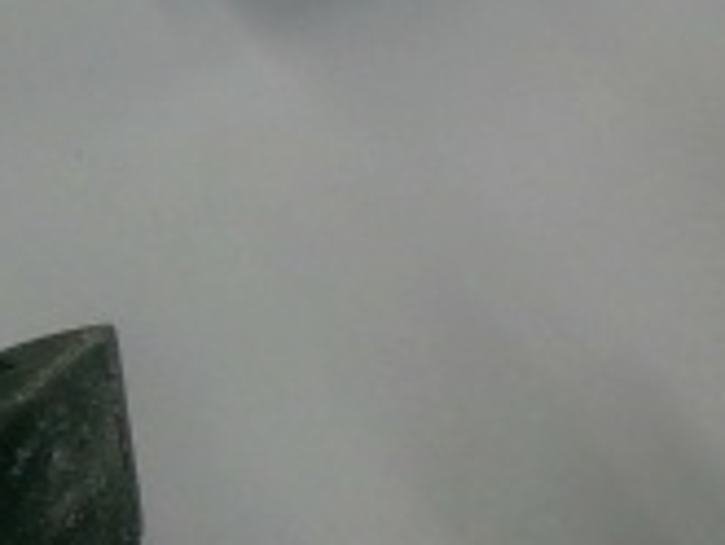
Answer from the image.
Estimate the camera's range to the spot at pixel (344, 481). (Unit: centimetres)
Roughly 15.2 cm from the viewpoint.
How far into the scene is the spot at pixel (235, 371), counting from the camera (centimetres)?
I'd estimate 16.3 cm.
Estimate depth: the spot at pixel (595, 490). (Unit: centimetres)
Approximately 14.4 cm.
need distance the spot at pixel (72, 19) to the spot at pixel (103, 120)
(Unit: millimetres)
It's about 25 mm.
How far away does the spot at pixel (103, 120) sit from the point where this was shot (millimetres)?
188 mm from the camera.
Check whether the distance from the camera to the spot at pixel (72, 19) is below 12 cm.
No.
